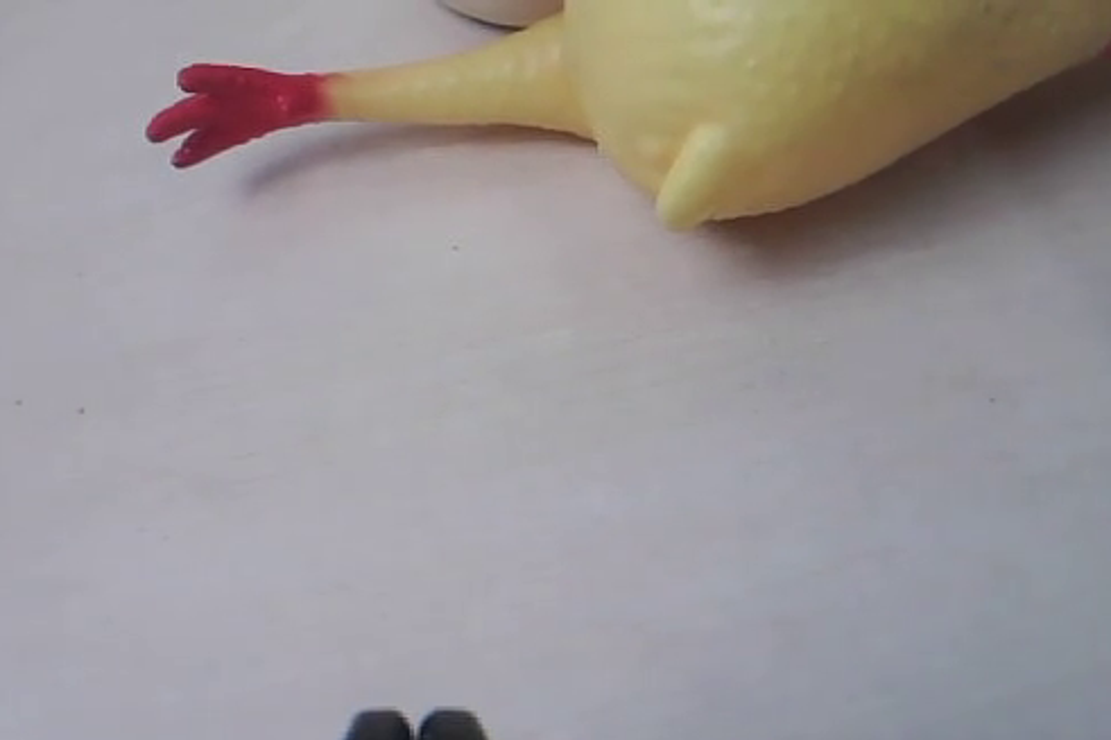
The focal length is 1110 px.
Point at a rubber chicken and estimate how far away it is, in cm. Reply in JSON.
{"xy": [734, 107], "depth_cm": 22.2}
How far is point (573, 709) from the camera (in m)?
0.227
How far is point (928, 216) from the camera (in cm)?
27.9
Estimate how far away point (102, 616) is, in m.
0.245
